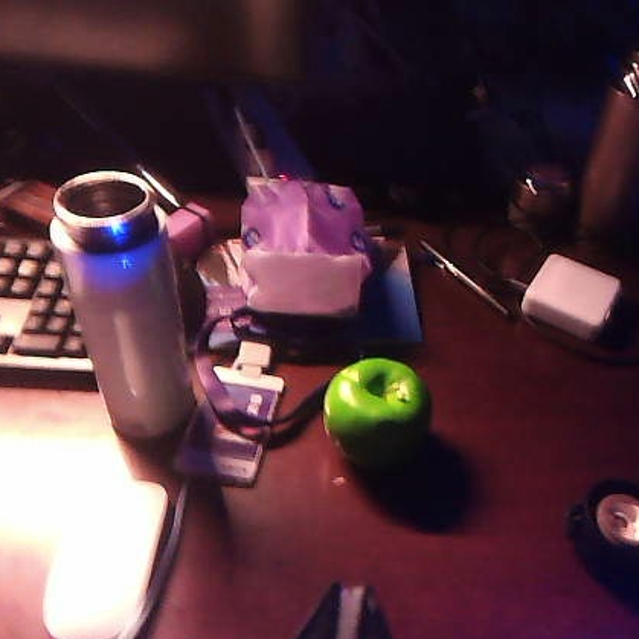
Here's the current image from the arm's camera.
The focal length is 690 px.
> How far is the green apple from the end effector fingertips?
Approx. 40.2 centimetres
